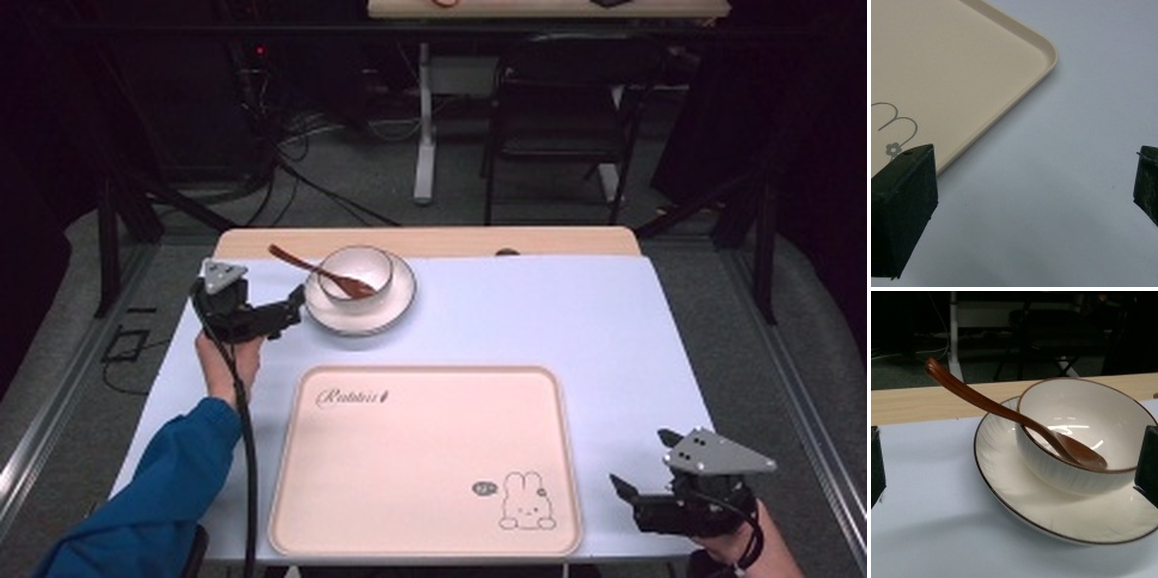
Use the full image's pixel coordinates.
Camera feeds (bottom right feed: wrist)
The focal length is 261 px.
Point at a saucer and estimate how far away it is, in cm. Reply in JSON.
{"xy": [1037, 507], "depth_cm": 22.0}
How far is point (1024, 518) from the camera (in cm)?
18.4
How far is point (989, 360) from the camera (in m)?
1.746
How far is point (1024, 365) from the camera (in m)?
1.708
